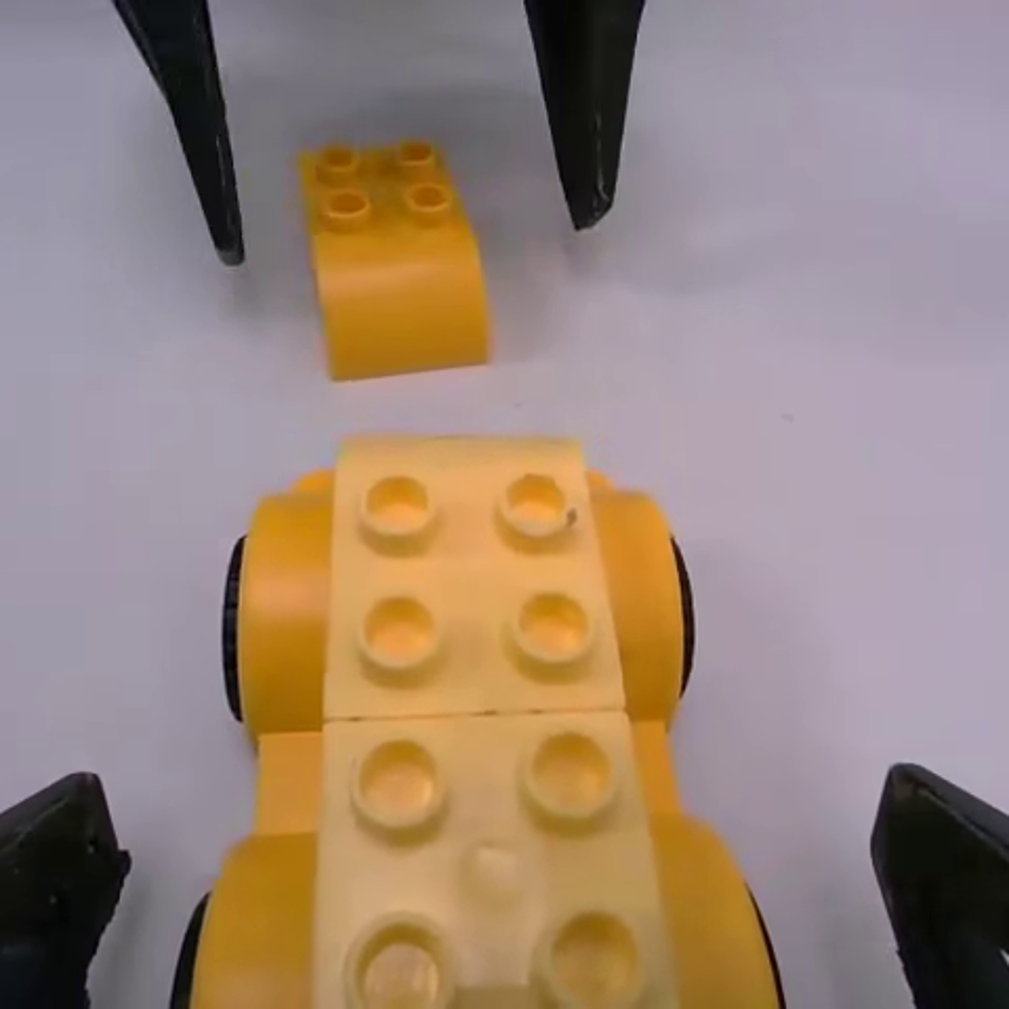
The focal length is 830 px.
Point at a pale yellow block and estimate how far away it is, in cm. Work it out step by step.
Pixel: (484, 841)
Endpoints: (318, 860), (652, 860)
Apparent size = 652 - 318 = 334 px
Actual size ≈ 3.1 cm
Distance from the camera = focal length · actual size / apparent size = 830 · 3.1 / 334 = 7.7 cm
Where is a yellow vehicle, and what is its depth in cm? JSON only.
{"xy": [457, 621], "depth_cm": 9.1}
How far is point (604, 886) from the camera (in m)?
0.075
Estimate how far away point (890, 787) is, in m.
0.091
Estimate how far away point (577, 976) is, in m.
0.070
